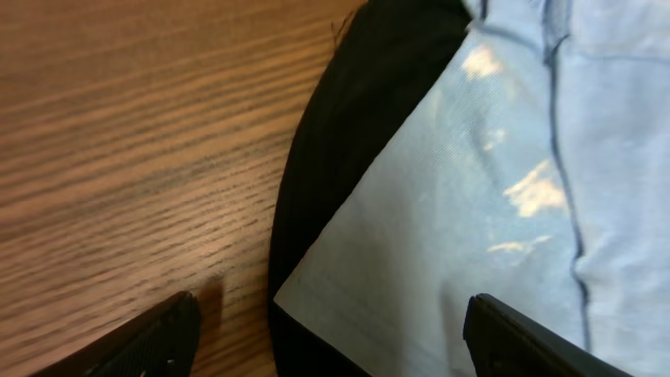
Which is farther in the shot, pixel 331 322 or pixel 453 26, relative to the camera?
pixel 453 26

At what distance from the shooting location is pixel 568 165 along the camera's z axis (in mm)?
128

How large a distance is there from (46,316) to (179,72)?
0.306ft

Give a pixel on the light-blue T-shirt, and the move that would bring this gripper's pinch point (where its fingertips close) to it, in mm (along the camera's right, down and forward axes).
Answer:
[503,211], offset (63, -26, 29)

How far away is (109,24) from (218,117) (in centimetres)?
5.5

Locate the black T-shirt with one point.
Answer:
(345, 126)

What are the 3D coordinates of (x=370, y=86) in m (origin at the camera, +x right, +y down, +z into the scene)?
(0.015, -0.039, 0.132)

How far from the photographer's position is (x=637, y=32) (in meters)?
0.143

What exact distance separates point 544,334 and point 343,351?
6.2 cm

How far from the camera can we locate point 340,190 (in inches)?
4.85

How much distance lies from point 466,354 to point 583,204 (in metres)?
0.071

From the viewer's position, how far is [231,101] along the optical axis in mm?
129

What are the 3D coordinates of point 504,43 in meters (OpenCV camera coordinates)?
(0.070, -0.058, 0.137)

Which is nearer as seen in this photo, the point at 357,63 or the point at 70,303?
the point at 70,303

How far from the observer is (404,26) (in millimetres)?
138

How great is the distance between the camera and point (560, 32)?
0.140 meters

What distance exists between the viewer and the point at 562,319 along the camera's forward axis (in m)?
0.118

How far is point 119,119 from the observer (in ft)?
0.399
